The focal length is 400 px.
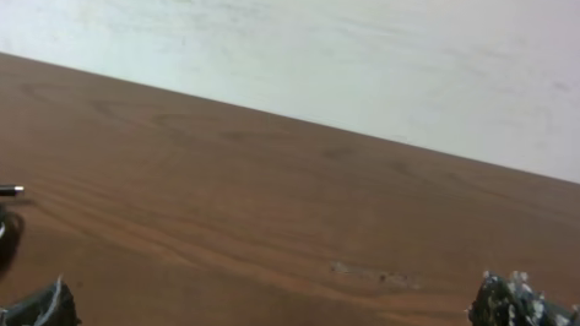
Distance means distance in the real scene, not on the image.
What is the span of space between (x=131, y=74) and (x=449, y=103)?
19.55 inches

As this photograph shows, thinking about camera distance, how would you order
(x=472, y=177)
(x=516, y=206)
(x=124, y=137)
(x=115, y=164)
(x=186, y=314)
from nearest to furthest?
(x=186, y=314)
(x=115, y=164)
(x=124, y=137)
(x=516, y=206)
(x=472, y=177)

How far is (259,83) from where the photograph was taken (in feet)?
2.034

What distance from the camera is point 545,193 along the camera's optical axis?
0.564 m

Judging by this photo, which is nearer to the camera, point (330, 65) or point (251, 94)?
point (330, 65)

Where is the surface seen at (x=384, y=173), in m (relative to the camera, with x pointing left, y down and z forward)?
(-0.122, 0.014, 0.525)

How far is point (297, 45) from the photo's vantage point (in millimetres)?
585

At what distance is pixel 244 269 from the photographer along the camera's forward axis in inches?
13.06

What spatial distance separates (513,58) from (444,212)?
0.798 feet

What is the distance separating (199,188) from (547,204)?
453 mm

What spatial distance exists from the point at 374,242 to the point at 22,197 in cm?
33.8

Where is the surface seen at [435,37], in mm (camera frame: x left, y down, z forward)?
(-196, -169, 553)

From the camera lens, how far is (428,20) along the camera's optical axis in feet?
1.786

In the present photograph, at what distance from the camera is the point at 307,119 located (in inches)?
24.99

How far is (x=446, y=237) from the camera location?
0.429 metres

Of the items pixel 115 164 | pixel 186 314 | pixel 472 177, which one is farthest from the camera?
pixel 472 177

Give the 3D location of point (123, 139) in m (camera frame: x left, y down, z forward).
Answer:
(0.204, -0.029, 0.474)

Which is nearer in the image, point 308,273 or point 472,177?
point 308,273

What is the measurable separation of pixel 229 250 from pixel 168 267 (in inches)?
2.20

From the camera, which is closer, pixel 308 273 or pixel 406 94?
pixel 308 273

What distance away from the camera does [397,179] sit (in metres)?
0.519

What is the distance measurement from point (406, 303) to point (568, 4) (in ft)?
1.430

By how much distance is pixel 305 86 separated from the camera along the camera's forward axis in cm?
61.2
